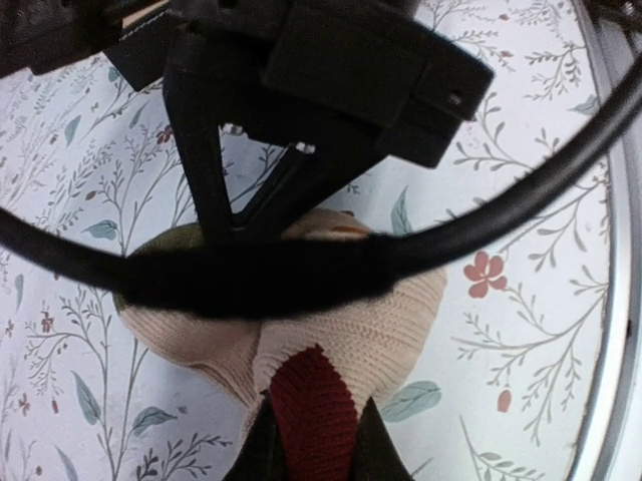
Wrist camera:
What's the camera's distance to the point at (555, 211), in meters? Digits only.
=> 0.123
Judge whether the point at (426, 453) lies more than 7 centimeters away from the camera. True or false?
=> true
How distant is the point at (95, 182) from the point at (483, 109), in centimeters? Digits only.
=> 22.8
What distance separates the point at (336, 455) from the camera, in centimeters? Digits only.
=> 6.1
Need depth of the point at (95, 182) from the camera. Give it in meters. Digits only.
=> 0.184
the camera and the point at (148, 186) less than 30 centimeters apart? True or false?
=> true
